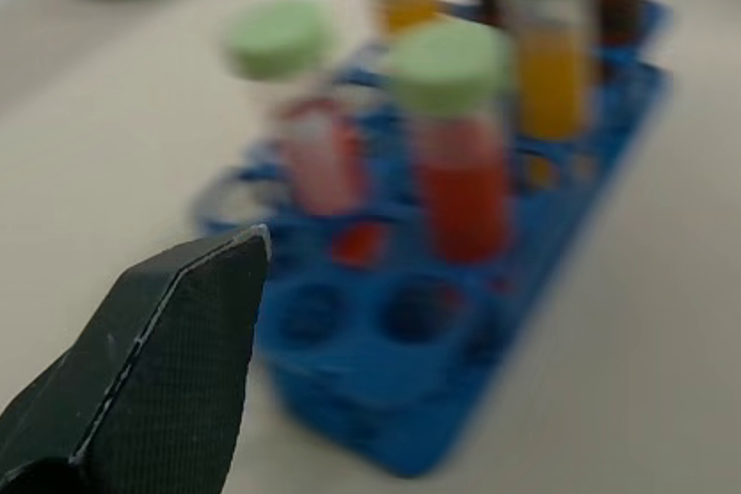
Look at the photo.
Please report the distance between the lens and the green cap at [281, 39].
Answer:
22.3 cm.
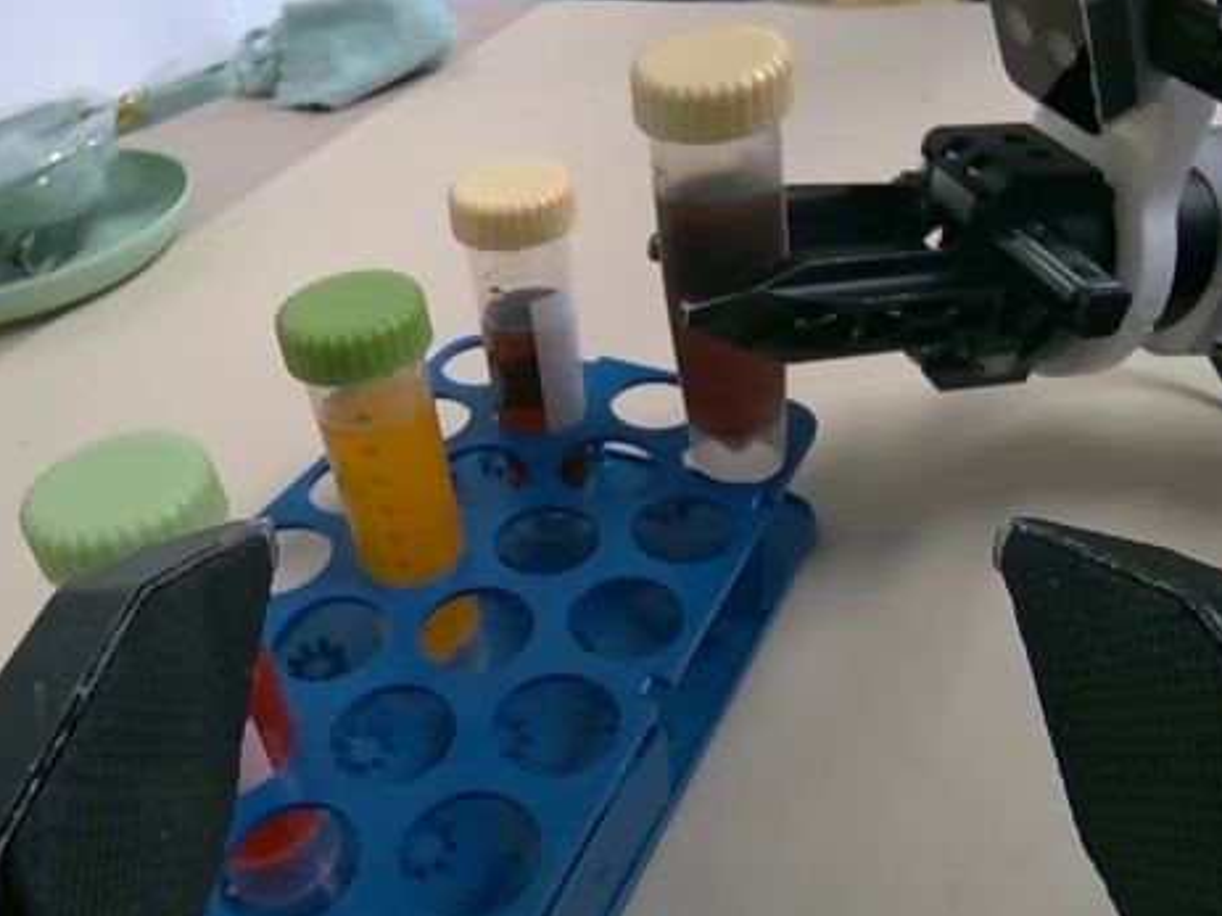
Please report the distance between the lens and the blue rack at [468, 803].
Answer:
21.1 cm.
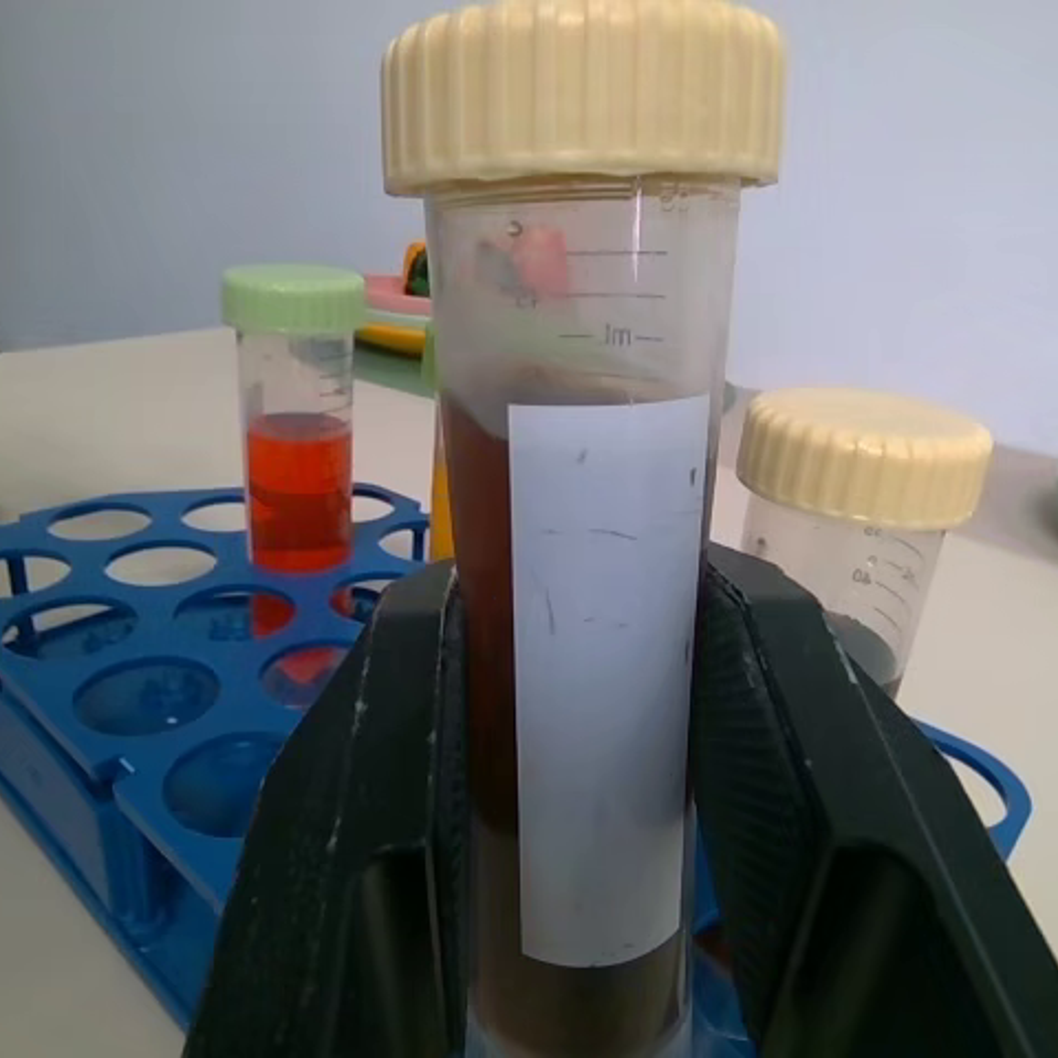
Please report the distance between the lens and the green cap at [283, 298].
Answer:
19.9 cm.
